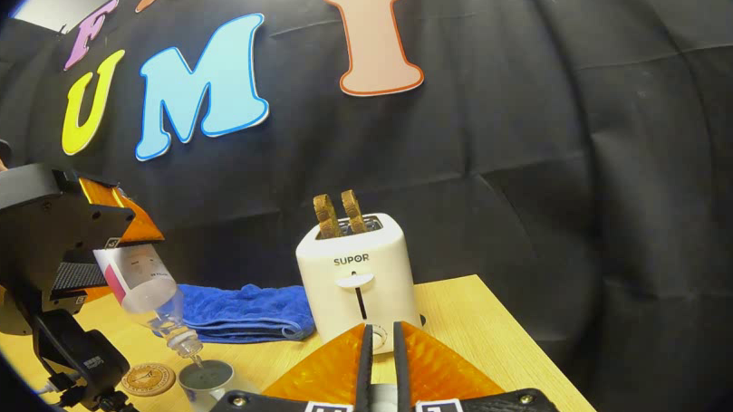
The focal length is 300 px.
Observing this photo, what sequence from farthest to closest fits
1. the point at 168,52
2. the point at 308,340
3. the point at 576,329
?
the point at 168,52 > the point at 576,329 > the point at 308,340

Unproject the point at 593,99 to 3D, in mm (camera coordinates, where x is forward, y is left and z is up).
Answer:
(317, -351, 188)

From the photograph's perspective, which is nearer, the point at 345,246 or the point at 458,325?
the point at 345,246

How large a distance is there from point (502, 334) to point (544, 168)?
1.026 ft

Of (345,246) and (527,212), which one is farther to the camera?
(527,212)

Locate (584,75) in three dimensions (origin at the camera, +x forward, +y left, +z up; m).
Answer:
(0.317, -0.347, 0.236)

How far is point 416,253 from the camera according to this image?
52.7 centimetres

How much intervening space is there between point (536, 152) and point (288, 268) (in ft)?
1.677

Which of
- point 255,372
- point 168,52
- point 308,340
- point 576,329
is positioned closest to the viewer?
point 255,372

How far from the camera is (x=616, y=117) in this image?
0.286m

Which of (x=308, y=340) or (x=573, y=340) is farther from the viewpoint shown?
(x=573, y=340)

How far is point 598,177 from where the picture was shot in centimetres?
33.9

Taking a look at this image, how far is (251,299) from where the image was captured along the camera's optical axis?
46.9cm

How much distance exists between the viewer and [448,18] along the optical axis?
0.473 metres

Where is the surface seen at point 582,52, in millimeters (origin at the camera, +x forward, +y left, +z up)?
(305, -347, 282)

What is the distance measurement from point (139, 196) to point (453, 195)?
2.218 ft

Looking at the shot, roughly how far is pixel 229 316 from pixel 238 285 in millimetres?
162

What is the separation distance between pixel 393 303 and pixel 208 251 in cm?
42.0

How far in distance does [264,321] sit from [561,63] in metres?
0.667

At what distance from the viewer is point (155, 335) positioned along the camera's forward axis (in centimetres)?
35.0

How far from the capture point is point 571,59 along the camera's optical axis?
33.1cm

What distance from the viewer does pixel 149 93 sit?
48.0 cm

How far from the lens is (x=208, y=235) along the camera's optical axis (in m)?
0.517
